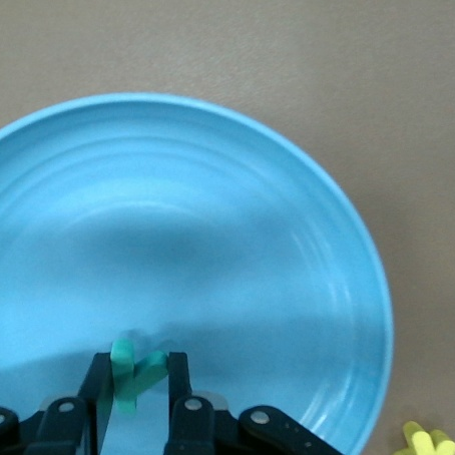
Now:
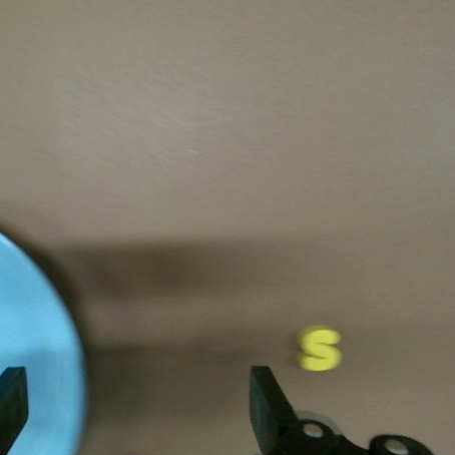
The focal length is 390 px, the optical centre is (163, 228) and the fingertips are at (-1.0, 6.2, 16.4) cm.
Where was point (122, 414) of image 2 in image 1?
[404, 365]
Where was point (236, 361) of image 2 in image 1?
out of view
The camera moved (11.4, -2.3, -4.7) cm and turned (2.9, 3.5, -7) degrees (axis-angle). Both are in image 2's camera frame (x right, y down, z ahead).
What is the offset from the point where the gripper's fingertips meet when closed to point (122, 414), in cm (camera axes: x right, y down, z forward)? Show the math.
In image 1: (404, 365)
Lens distortion: small
With the camera's turn undone = (404, 365) rotated by (-2.9, -3.5, 7) degrees = (358, 409)
Parallax in x = 358 − 122 = 236 px
Pixels from centre = 358 − 163 = 195 px
Depth = (focal length × move right − pixels from centre × move ahead) ÷ parallax = (390 × 11.4 − 195 × (-4.7)) ÷ 236 = (4446 − (-916.5)) ÷ 236 = 5362.5 ÷ 236 = 22.7 cm
Right of the camera = (x − centre x) × depth ÷ focal length = (122 − 163) × 22.7 ÷ 390 = -2.4 cm
Down from the camera = (y − centre y) × depth ÷ focal length = (414 − 228) × 22.7 ÷ 390 = 10.8 cm
Offset = (right, down, depth) − fingertips = (-2.4, 10.8, 22.7) − (-1.0, 6.2, 16.4) = (-1.4, 4.6, 6.3) cm
Between the fingers? no
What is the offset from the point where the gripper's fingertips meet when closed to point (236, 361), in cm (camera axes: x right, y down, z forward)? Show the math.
In image 1: out of view, so can't triangulate
Depth by eye ≈ 22.4 cm
Right of the camera = (x − centre x) × depth ÷ focal length = (236 − 163) × 22.4 ÷ 390 = 4.2 cm
Down from the camera = (y − centre y) × depth ÷ focal length = (361 − 228) × 22.4 ÷ 390 = 7.6 cm
Offset = (right, down, depth) − fingertips = (4.2, 7.6, 22.4) − (-1.0, 6.2, 16.4) = (5.2, 1.4, 6.0) cm
Between the fingers? no
